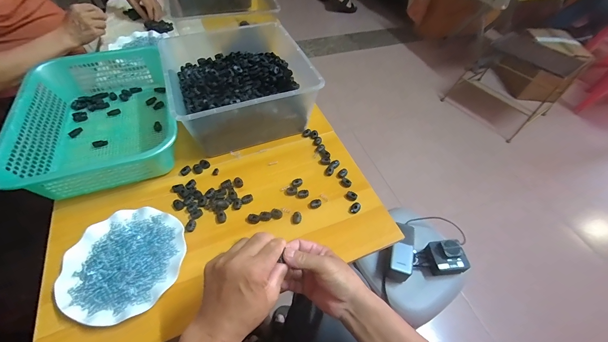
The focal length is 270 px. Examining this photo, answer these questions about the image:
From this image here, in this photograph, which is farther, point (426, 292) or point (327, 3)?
point (327, 3)

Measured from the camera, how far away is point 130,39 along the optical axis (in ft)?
2.664

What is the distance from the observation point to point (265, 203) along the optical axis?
52.5 cm

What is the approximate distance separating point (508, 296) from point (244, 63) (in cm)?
138.7

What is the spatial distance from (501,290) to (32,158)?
155.7 cm

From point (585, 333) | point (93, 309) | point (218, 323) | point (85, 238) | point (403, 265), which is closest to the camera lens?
point (218, 323)

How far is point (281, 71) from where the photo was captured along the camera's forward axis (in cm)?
65.7

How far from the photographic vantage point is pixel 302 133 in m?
0.635

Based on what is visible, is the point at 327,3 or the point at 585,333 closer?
the point at 585,333

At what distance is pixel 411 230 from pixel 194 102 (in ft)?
1.965

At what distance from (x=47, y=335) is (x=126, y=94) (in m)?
0.543

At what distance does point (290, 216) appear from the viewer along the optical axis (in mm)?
510

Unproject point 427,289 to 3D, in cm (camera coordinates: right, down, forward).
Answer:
(29.9, 28.7, 64.3)

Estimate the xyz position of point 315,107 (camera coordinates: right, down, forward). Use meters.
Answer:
(0.028, -0.154, 0.647)

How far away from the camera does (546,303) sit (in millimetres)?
1135

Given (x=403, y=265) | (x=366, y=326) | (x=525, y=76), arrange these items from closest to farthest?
(x=366, y=326), (x=403, y=265), (x=525, y=76)

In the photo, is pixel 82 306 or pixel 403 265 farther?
pixel 403 265

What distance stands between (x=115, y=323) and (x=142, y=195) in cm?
23.1

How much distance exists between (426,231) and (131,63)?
96.8 cm

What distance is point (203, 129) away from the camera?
0.568 m

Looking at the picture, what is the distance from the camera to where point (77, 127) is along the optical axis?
2.027ft

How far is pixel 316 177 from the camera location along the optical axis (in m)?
0.565

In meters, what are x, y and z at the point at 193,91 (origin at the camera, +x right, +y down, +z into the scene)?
(-0.245, -0.176, 0.588)
